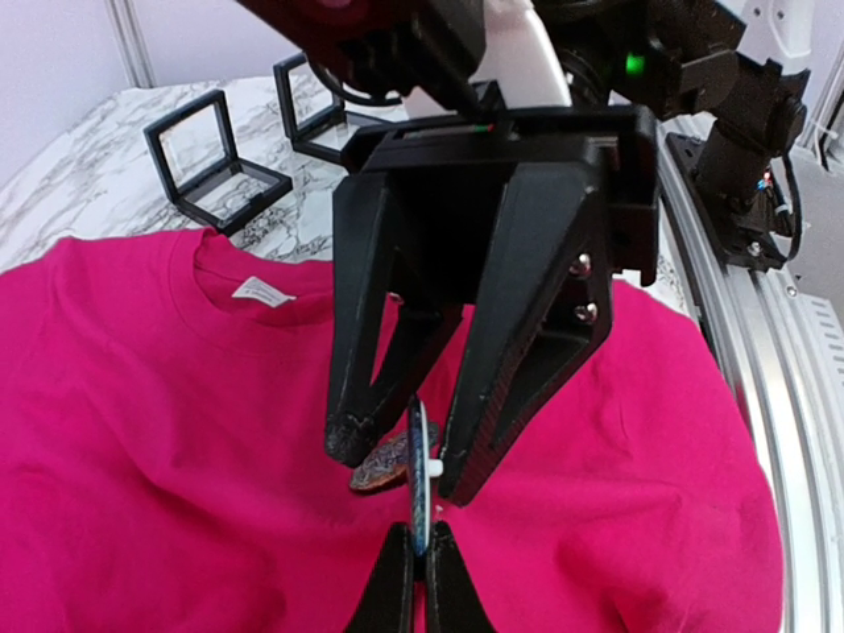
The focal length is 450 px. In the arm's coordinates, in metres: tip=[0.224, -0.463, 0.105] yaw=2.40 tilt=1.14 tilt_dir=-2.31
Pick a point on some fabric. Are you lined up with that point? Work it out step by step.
Fabric: at (174, 497)
Spot straight below the gripper: (419, 542)
Error right in the image ≈ -0.109 m
Error up in the image ≈ 0.024 m
Image right, in the arm's axes = (cos(yaw), sin(yaw)) = (cos(2.40), sin(2.40)) = (-0.737, 0.675)
Image up, in the arm's axes = (-sin(yaw), cos(yaw)) = (-0.675, -0.737)
Move = error right × image right + error up × image up = -0.109 × (-0.737, 0.675) + 0.024 × (-0.675, -0.737) = (0.064, -0.091) m
Target = tip + move = (0.224, -0.463) + (0.064, -0.091) = (0.288, -0.554) m
Length of the move = √(0.064² + (-0.091)²) = 0.111 m
Lined up (within 0.02 m)? 0.111 ≥ 0.02, so no
